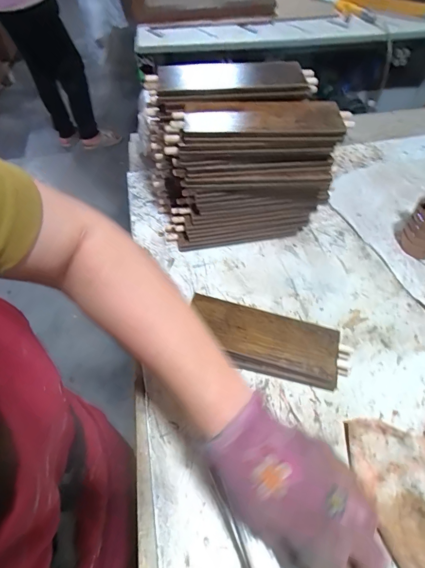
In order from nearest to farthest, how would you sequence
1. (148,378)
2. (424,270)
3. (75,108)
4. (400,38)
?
1. (148,378)
2. (424,270)
3. (400,38)
4. (75,108)

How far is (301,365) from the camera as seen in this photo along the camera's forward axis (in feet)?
1.26

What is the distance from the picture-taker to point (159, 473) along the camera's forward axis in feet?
1.15

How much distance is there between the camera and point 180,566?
0.30 meters

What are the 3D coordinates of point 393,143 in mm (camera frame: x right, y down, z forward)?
(360, -278, 678)

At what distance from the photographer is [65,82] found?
7.631ft

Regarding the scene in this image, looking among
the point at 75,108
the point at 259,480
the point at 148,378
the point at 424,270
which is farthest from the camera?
the point at 75,108

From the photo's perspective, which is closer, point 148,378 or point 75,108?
point 148,378

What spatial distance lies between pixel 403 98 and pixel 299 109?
5.177 feet

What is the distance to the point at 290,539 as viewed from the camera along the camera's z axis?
222 millimetres

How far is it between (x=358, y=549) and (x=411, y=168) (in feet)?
2.02

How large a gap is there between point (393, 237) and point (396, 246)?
0.050 feet

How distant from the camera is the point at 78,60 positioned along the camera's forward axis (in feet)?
7.52

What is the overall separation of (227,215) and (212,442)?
0.33m

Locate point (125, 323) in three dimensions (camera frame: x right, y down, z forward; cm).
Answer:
(-6.7, 3.0, 26.3)

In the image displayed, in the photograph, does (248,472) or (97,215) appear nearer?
(248,472)

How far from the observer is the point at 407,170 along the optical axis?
62.9 cm

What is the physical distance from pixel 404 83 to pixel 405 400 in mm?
1623

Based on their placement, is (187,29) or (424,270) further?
(187,29)

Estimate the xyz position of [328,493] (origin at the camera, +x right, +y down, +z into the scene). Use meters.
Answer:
(0.080, 0.143, 0.233)

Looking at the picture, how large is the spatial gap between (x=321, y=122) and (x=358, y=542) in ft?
1.31

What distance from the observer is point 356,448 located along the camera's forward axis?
349 mm

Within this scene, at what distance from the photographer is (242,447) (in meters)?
0.23
